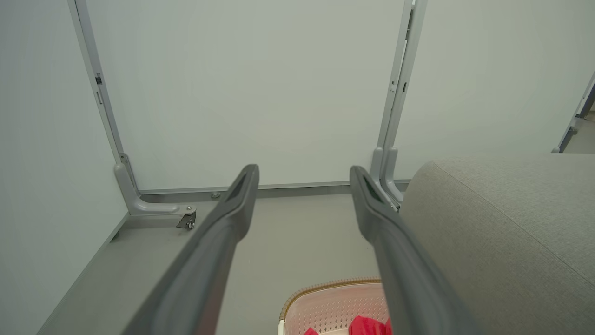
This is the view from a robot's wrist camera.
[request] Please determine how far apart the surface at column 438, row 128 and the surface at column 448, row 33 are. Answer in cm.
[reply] 35.6 cm
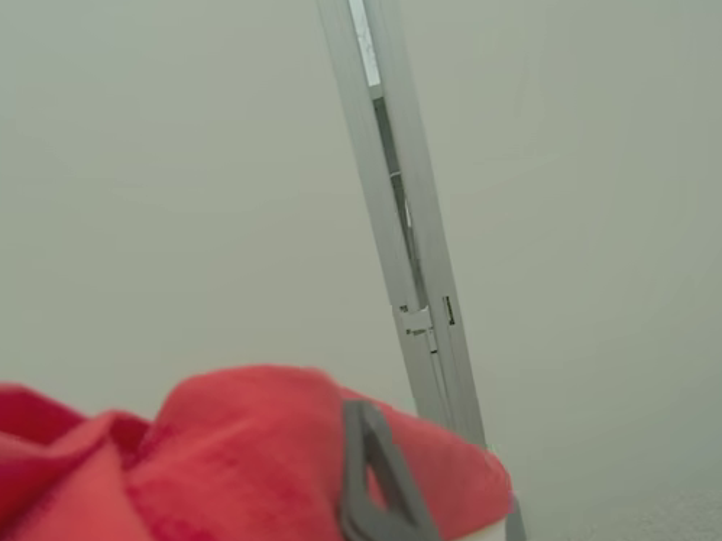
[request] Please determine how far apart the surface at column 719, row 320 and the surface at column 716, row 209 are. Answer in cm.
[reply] 13.0 cm
